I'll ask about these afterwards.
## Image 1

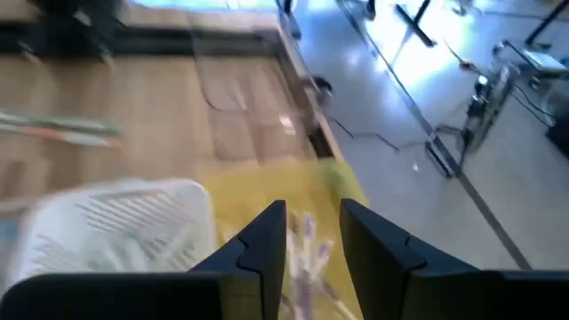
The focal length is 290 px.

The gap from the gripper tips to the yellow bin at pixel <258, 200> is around 28.6cm.
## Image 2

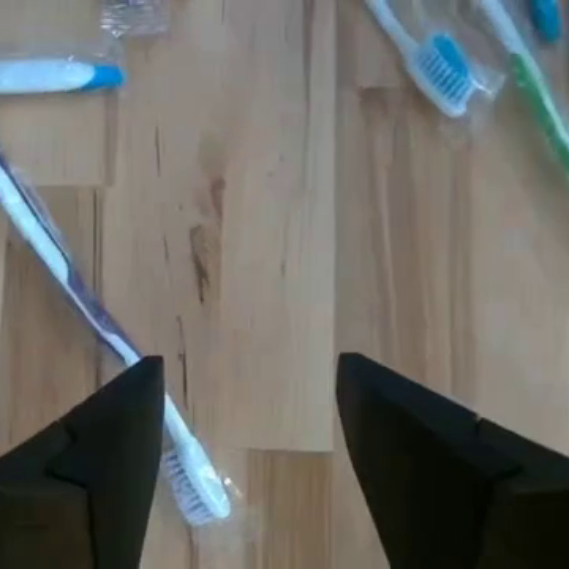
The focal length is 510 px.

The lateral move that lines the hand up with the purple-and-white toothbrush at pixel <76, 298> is 6.3cm to the left.
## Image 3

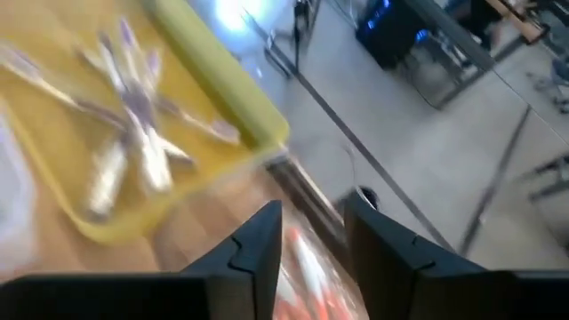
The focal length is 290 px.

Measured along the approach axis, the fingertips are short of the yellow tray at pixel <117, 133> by 15.4cm.
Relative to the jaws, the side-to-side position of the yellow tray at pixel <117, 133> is 16.7cm to the left.
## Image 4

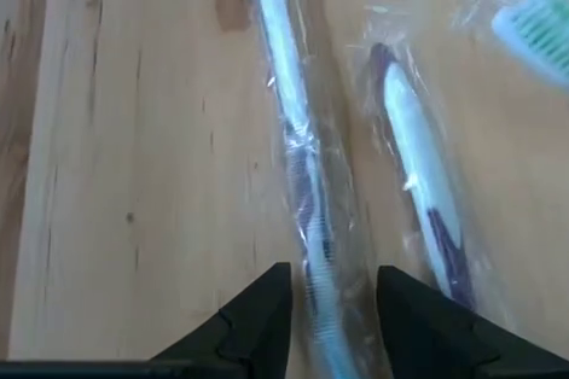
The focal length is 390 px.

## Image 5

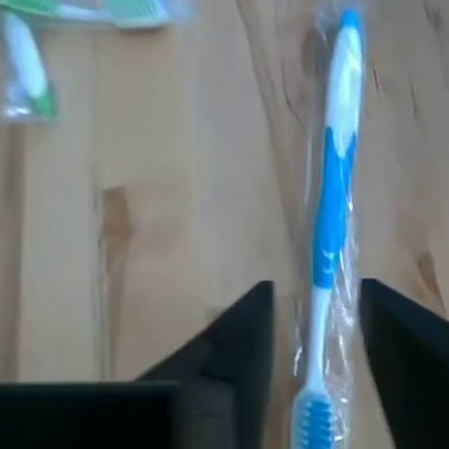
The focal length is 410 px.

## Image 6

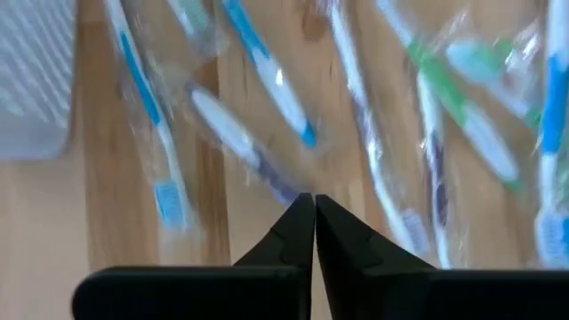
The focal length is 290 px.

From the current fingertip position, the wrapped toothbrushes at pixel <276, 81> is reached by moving 1.6cm to the left, 4.1cm up and 9.4cm forward.
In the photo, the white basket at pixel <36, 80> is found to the left of the gripper.
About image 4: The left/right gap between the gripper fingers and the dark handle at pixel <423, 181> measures 2.5cm to the right.
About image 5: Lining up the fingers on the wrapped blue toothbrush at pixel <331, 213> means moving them 0.6cm to the right and 0.7cm up.
